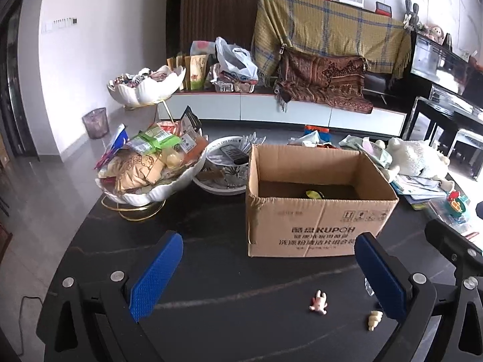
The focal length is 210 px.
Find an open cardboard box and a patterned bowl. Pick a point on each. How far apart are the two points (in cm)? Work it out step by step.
Open cardboard box: at (317, 229), depth ~ 30.3 cm
Patterned bowl: at (224, 172), depth ~ 47.0 cm
Gap in the image plane ~ 19.8 cm
Depth gap = 47.0 - 30.3 = 16.7 cm
Straight-line distance = sqrt(gap in the image plane**2 + depth gap**2) = sqrt(19.8**2 + 16.7**2) = 25.9 cm
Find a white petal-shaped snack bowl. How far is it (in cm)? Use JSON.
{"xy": [150, 189], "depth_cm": 32.7}
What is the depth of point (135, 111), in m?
2.137
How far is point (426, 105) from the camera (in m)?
1.529
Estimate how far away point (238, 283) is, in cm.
31.4
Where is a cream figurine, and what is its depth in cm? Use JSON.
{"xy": [374, 320], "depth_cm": 24.0}
